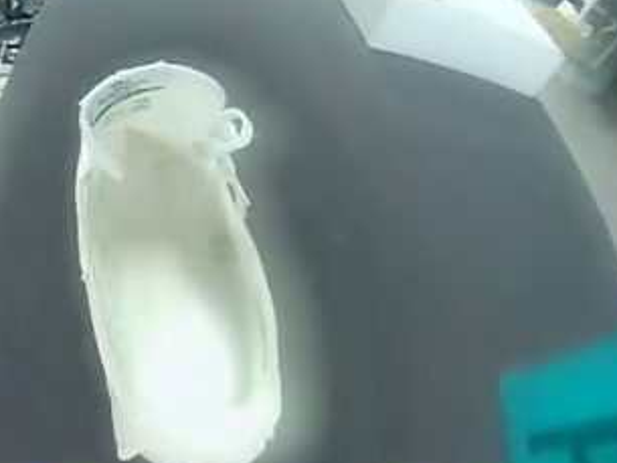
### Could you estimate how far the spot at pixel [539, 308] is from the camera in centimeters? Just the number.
35.8

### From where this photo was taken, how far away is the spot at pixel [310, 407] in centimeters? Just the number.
25.0

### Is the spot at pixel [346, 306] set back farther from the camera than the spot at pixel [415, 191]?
nope

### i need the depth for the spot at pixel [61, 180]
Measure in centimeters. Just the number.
28.6

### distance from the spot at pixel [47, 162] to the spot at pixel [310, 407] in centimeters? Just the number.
26.9

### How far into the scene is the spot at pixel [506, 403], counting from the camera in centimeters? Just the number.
28.9

